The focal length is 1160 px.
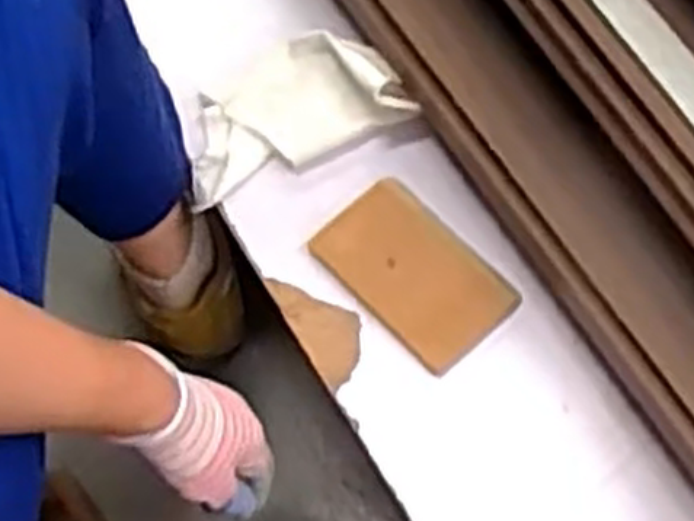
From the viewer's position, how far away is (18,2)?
0.633 metres

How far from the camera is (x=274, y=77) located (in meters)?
0.843

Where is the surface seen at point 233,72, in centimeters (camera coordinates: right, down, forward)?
(-8.2, -13.8, 85.9)

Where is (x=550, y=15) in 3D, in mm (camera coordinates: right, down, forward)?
(124, -149, 703)

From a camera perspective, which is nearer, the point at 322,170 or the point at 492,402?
the point at 492,402

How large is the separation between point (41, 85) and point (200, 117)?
214 millimetres

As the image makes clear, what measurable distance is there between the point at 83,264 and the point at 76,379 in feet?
1.461

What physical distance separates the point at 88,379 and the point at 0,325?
56mm

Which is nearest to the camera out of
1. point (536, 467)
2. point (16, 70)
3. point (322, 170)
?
point (16, 70)

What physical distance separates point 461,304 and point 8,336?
31.9cm

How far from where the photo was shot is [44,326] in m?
0.548

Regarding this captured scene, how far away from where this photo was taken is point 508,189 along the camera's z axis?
73.9 centimetres

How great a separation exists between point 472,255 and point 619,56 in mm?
173

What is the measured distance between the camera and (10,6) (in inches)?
24.84

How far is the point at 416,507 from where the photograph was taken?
716 mm

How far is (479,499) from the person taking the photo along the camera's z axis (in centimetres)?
71.0

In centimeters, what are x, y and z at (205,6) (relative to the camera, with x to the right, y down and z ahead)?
(-10.8, -19.5, 90.5)

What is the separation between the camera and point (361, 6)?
0.821 metres

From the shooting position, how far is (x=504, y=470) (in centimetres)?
71.6

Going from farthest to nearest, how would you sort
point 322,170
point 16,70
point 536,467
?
point 322,170
point 536,467
point 16,70

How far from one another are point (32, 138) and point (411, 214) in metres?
0.261

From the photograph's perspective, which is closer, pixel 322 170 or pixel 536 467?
pixel 536 467
